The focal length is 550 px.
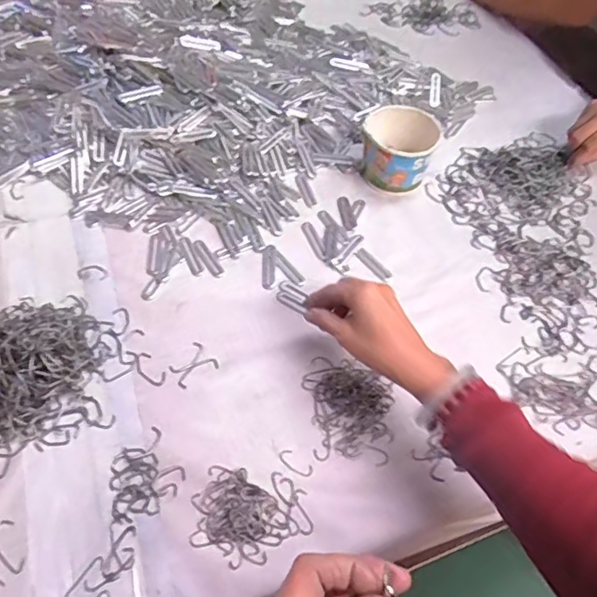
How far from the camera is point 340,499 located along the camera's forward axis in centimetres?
48.0

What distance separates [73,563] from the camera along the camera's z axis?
43.4 cm

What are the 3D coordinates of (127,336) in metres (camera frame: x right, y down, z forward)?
(-0.173, 0.038, 0.554)

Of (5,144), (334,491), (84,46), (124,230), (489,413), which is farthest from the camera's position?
(84,46)

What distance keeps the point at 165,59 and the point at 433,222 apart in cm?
42.3

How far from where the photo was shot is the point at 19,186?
67.3 centimetres

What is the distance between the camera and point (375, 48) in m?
0.868

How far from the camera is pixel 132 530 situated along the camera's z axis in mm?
450

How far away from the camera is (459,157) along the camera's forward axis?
2.463 feet

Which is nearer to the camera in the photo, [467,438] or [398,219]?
[467,438]

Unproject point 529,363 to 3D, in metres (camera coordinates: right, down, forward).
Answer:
(0.240, 0.067, 0.569)

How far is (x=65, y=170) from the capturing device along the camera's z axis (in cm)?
67.7

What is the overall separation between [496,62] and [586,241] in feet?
1.183

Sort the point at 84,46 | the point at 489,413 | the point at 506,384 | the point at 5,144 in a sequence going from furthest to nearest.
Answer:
the point at 84,46
the point at 5,144
the point at 506,384
the point at 489,413

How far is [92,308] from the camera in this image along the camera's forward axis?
1.868ft

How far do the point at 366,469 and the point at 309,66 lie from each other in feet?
2.017

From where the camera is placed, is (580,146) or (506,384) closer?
(506,384)

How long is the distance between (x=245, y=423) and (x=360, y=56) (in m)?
0.620

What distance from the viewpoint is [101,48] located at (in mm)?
752

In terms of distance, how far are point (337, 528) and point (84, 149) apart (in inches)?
20.81

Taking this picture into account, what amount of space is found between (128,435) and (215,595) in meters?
0.155

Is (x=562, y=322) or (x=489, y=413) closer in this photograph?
(x=489, y=413)

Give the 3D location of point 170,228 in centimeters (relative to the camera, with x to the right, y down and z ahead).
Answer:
(-15.1, -8.2, 64.3)
